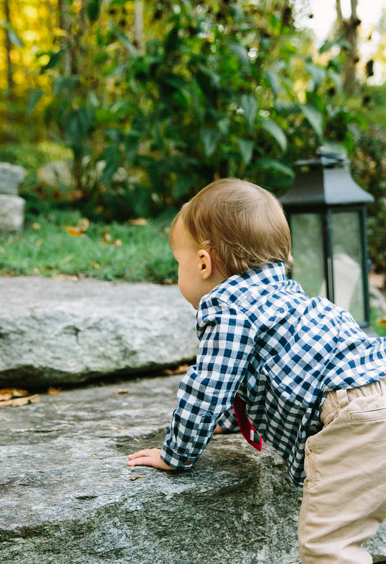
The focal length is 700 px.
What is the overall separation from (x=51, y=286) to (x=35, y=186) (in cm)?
239

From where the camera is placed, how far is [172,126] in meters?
4.32

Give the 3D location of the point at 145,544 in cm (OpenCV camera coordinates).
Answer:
(-12, 64, 169)

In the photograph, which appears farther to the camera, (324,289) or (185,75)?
(185,75)

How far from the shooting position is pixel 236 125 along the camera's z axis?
4236 mm

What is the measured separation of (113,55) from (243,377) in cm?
356

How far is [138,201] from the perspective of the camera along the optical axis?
457cm

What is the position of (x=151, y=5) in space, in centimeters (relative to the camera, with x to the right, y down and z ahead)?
(-31, -211, 547)

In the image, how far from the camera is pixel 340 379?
158 cm

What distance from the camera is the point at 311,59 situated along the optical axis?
4.08 meters

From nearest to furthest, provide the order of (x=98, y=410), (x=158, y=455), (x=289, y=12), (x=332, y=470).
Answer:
(x=332, y=470) → (x=158, y=455) → (x=98, y=410) → (x=289, y=12)

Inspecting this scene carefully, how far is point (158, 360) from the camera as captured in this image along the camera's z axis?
9.25ft

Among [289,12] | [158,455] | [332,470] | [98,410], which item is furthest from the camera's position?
[289,12]

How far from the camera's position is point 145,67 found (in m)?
4.19

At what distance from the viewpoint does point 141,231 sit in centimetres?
422

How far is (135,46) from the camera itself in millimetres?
4958

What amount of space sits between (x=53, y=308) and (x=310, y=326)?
4.41 feet

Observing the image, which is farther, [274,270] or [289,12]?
[289,12]

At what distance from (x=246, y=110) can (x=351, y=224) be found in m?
1.28

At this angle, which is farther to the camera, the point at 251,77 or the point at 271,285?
the point at 251,77

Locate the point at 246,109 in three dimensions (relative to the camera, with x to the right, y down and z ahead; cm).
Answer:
(29, -92, 376)

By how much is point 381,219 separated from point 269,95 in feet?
3.62

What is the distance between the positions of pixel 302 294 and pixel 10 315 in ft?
4.23
